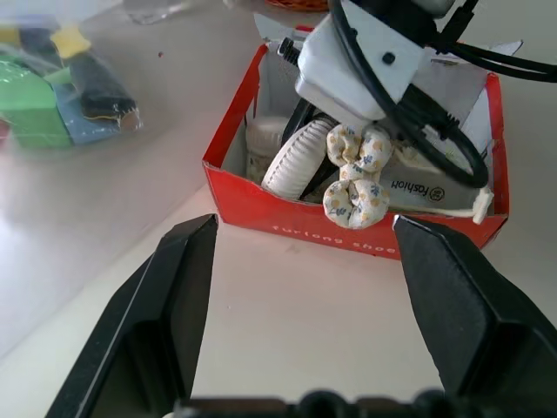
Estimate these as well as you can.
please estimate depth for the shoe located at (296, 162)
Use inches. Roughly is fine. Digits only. 9
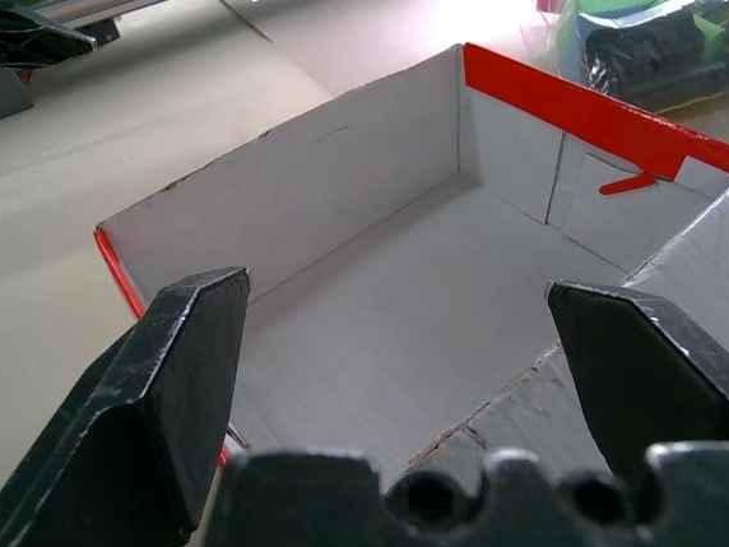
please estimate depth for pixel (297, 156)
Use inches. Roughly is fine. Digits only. 9
